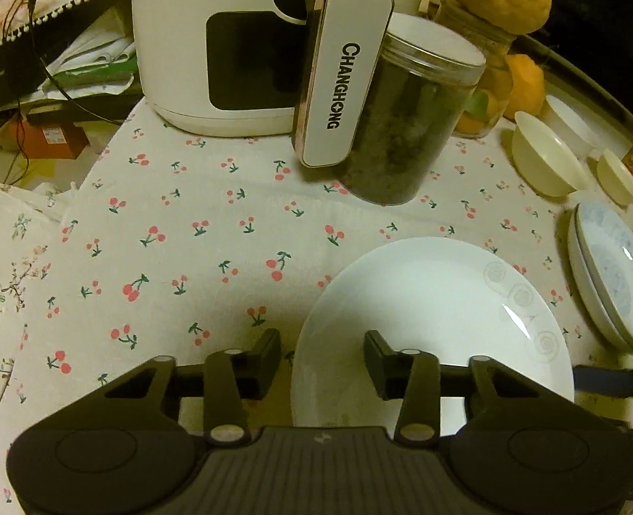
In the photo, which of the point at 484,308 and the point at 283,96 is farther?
the point at 283,96

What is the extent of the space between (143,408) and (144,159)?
0.216 m

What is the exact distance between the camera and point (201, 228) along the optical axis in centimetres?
19.7

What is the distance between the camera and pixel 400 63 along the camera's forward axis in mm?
140

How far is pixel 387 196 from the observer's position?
8.87 inches

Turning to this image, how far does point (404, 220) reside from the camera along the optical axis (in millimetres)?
226

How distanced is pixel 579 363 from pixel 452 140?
0.799 feet

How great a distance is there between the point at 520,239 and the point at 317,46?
0.743 ft

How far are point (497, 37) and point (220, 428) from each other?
1.123ft

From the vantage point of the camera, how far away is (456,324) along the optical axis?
183 millimetres

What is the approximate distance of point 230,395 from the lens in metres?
0.074

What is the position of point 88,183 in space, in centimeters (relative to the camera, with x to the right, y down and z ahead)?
(-17.8, -5.8, 20.0)

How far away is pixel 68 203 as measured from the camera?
0.222m

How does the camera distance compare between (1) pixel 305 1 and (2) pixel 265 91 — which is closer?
(1) pixel 305 1

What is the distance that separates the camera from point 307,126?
0.562ft

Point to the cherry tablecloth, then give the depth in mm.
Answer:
[172,238], 190 mm

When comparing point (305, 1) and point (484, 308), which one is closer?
point (305, 1)

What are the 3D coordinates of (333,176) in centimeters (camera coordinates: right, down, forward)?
(1.2, -6.1, 23.7)
